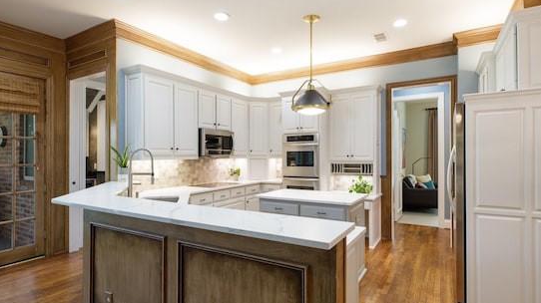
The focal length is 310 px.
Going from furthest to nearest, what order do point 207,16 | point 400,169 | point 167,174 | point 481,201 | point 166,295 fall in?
point 400,169
point 167,174
point 207,16
point 481,201
point 166,295

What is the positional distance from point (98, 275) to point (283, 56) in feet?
13.5

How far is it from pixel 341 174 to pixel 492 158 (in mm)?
2827

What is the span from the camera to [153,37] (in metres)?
4.13

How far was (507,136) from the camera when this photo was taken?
7.72ft

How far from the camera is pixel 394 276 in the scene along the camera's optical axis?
134 inches

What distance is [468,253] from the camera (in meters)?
2.51

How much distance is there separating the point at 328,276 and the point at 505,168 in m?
1.92

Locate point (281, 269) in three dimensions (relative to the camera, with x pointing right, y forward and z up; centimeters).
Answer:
(5, 141, -54)

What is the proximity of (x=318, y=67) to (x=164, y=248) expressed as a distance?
455 cm

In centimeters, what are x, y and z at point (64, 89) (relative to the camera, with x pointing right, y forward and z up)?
(-280, 421, 85)

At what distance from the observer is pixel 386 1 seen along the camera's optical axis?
3272 mm

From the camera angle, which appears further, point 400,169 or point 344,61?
point 400,169

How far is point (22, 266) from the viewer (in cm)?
366

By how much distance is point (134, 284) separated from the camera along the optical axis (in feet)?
6.33

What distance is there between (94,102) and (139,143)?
10.3 feet

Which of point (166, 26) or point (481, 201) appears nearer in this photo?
point (481, 201)

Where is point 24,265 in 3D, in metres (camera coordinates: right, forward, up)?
(-2.95, 3.70, -1.37)

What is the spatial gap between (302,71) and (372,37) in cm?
168

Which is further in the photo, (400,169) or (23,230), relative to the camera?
(400,169)

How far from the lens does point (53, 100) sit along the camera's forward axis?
408 centimetres

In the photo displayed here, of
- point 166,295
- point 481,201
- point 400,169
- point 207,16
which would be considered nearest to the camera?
point 166,295

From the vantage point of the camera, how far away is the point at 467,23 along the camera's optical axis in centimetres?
386
